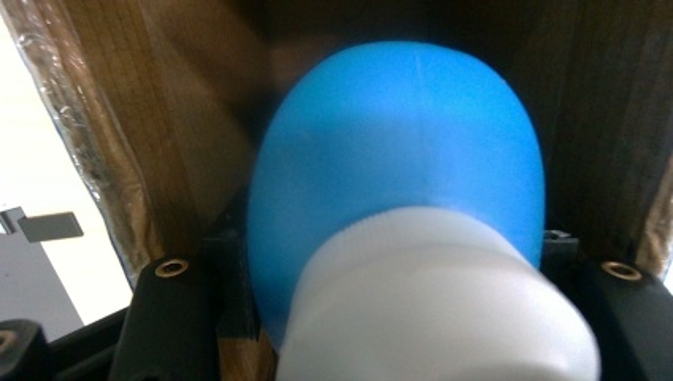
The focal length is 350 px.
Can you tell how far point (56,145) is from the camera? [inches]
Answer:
9.6 inches
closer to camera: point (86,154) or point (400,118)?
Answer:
point (86,154)
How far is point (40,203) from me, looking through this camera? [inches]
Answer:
10.4 inches
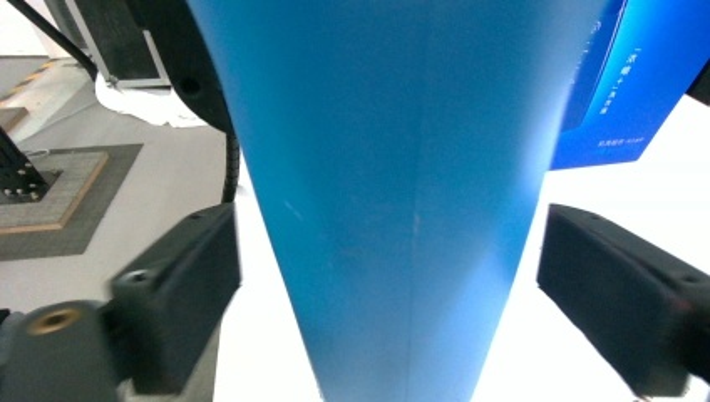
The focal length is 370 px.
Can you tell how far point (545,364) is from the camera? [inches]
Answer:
8.3 inches
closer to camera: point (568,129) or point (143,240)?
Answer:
point (568,129)
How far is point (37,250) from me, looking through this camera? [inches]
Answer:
42.6 inches
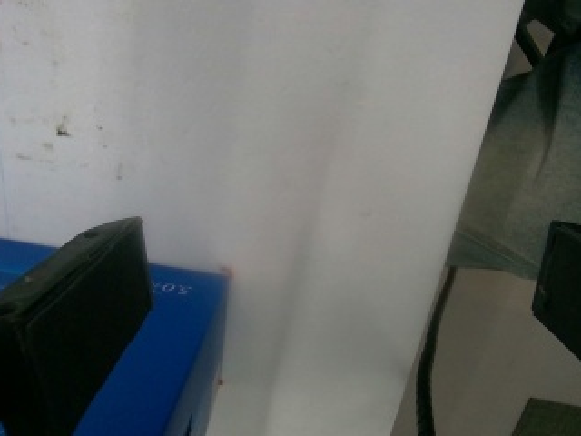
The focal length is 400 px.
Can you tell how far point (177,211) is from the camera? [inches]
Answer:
10.3 inches
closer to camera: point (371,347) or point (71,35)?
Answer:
point (71,35)
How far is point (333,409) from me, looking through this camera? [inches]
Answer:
12.1 inches
